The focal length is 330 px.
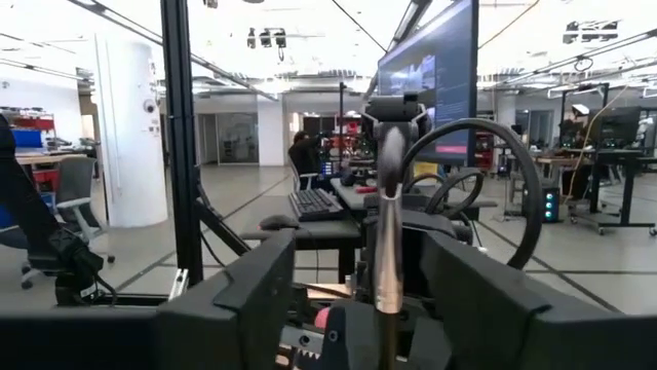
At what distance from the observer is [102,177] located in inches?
167.93

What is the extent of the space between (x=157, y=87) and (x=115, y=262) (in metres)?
2.301

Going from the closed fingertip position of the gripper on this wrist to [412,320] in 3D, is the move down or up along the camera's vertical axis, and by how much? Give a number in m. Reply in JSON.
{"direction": "down", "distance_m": 0.055}

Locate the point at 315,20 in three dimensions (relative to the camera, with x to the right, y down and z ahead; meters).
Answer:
(-0.199, -2.607, 5.214)

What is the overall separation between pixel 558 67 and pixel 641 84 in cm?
120.3

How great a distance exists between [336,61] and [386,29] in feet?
2.977

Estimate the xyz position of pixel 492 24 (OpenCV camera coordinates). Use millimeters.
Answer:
(2472, -2444, 4990)

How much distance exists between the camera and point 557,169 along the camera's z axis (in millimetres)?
4503

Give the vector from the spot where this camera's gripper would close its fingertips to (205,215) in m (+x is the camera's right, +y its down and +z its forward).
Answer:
(-0.228, 0.033, 0.481)

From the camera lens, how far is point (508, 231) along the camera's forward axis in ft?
13.158

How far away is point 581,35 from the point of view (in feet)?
16.005

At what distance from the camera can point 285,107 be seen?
5684 millimetres

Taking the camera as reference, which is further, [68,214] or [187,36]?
[68,214]

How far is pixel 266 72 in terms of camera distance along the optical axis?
5451mm

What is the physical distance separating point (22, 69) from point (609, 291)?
7.454 m

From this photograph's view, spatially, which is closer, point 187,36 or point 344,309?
point 344,309

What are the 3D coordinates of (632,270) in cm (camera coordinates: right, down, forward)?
(267.3, 74.1, 290.4)

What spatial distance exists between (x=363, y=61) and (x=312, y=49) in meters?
0.847

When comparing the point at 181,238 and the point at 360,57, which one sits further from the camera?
the point at 360,57

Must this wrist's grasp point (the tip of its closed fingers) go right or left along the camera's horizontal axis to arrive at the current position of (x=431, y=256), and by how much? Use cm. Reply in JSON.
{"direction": "right", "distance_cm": 2.0}

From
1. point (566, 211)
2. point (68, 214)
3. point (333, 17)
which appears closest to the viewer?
point (68, 214)

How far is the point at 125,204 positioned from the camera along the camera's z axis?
13.689 feet

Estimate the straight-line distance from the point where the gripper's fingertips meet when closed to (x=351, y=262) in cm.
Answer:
93.0

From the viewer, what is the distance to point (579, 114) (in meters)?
4.366

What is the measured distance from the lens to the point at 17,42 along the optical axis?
4787 mm

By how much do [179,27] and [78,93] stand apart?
20.230ft

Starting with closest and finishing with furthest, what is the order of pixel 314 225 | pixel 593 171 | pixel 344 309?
pixel 344 309, pixel 314 225, pixel 593 171
